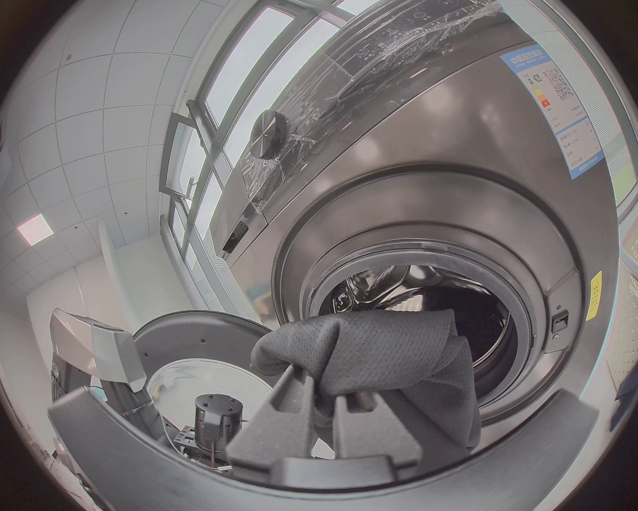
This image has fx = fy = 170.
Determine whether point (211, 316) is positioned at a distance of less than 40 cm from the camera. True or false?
True.

